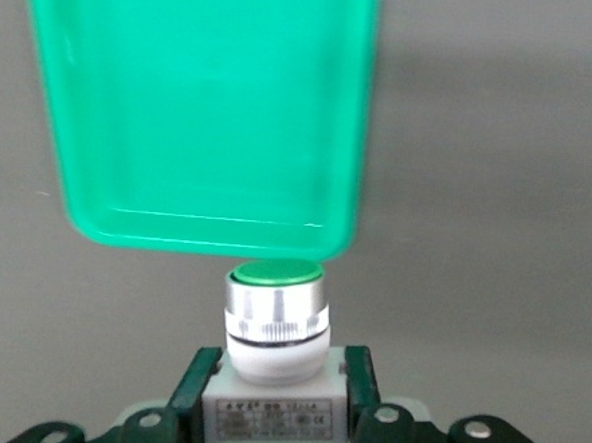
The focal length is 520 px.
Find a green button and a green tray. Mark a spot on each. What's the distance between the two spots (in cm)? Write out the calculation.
Green button: at (275, 273), depth ≈ 14.1 cm
Green tray: at (203, 4), depth ≈ 41.9 cm
Difference in the image plane ≈ 19.6 cm
Depth difference = 41.9 − 14.1 = 27.8 cm
Straight-line distance = √(difference in the image plane² + depth difference²) = √(19.6² + 27.8²) = 34.0 cm
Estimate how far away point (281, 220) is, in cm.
50.7
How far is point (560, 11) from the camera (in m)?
0.409
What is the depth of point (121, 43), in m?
0.437
